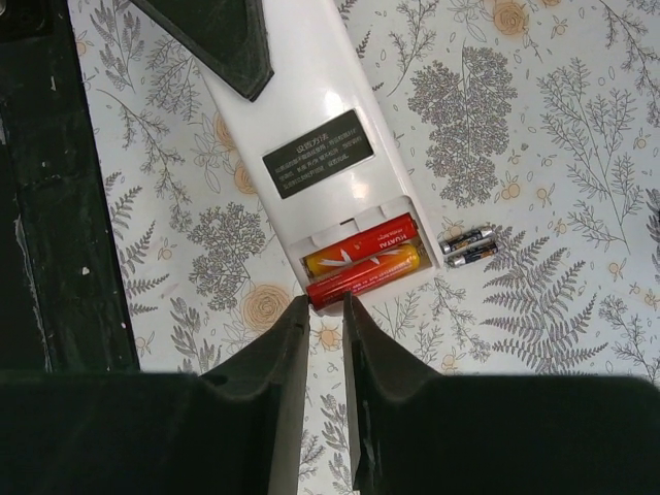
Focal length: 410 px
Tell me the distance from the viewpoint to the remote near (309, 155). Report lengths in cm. 14.4
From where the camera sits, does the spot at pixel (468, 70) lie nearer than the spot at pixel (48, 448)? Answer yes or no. No.
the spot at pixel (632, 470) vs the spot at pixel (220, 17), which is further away spot at pixel (220, 17)
